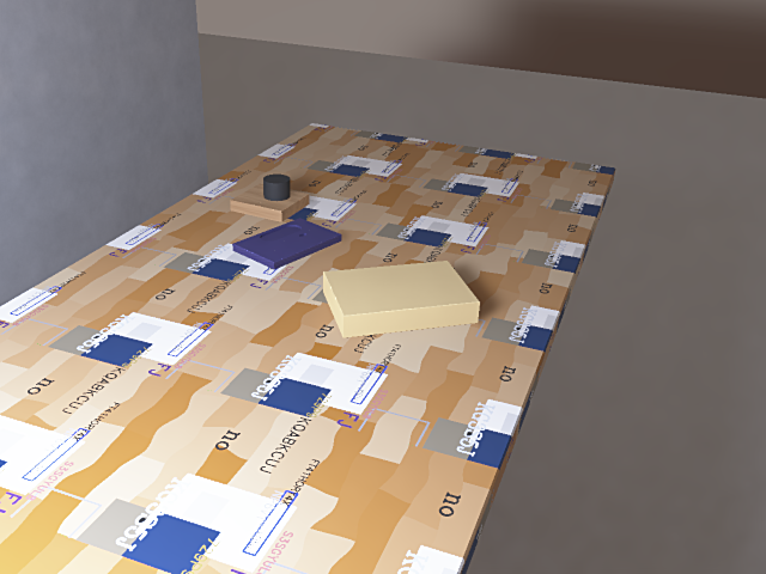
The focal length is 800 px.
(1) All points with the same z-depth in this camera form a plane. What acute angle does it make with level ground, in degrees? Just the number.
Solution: 62
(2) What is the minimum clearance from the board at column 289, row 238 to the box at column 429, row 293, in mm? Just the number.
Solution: 92
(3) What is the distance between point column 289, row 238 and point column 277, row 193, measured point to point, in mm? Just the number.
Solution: 131
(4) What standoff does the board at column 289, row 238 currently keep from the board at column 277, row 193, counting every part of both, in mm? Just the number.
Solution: 26
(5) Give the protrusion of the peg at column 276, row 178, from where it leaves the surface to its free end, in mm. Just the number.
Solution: 30
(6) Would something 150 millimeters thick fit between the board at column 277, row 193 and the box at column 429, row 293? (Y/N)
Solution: Y.
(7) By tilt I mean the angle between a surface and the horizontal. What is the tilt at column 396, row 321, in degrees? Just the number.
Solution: 90
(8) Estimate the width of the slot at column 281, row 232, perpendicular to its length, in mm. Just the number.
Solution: 28
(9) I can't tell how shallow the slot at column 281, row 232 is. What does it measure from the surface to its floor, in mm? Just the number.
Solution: 3
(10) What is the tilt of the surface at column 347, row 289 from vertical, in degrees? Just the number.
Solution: 90
